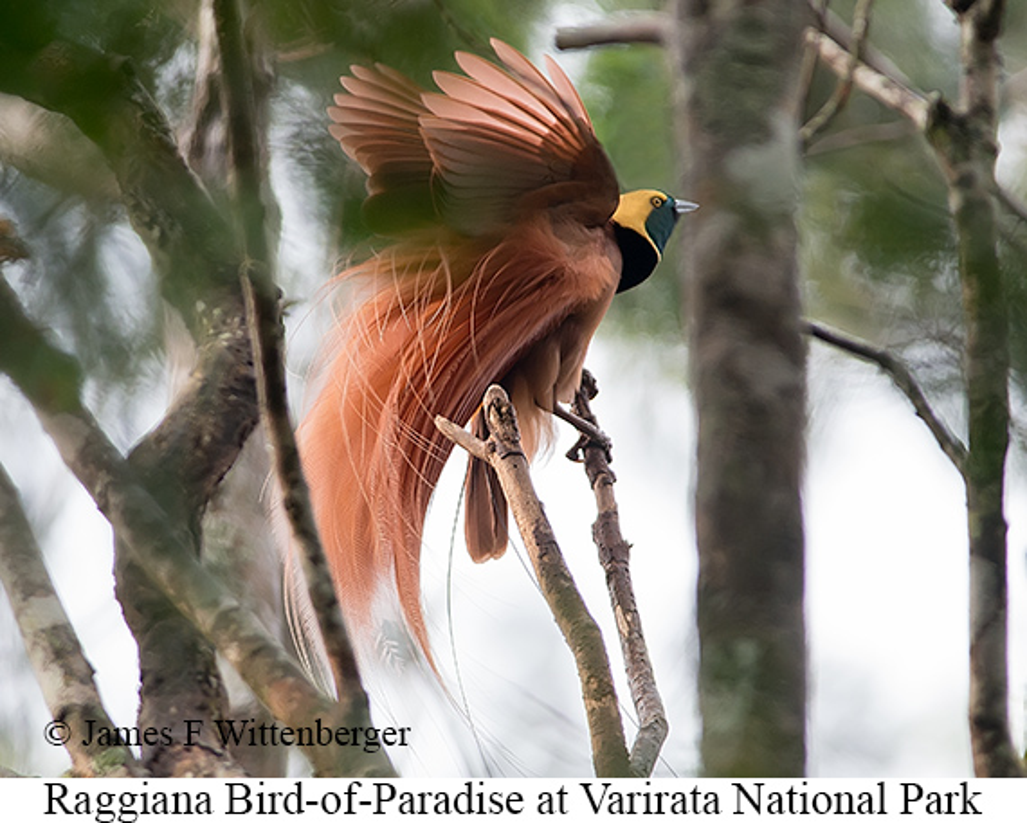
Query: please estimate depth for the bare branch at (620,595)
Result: approximately 1.51 m
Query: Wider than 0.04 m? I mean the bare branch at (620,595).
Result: no
